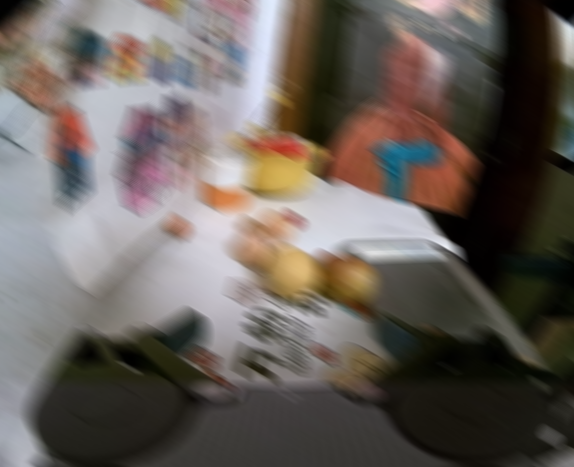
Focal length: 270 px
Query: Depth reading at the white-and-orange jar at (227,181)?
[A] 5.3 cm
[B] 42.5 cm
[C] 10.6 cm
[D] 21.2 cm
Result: [B] 42.5 cm
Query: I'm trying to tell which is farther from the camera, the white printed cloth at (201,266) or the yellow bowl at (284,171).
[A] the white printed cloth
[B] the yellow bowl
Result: [B] the yellow bowl
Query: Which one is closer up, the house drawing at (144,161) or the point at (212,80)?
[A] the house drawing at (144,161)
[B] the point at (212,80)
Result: [A] the house drawing at (144,161)
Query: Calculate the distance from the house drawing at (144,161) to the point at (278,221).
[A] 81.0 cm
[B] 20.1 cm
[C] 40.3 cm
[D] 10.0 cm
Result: [B] 20.1 cm
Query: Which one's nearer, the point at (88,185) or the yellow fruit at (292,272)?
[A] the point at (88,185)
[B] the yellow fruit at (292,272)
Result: [A] the point at (88,185)
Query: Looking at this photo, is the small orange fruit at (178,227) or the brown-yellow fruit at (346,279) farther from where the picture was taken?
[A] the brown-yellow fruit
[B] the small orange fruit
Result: [B] the small orange fruit
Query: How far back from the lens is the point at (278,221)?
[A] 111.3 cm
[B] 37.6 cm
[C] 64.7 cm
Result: [B] 37.6 cm
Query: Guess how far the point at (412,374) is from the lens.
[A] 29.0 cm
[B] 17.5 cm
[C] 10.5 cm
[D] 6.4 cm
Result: [D] 6.4 cm
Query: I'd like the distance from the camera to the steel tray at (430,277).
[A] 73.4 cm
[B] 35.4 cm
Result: [B] 35.4 cm
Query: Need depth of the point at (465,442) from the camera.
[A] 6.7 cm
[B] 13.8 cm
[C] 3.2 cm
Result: [C] 3.2 cm
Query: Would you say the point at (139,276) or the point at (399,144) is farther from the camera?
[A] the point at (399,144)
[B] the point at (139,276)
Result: [A] the point at (399,144)
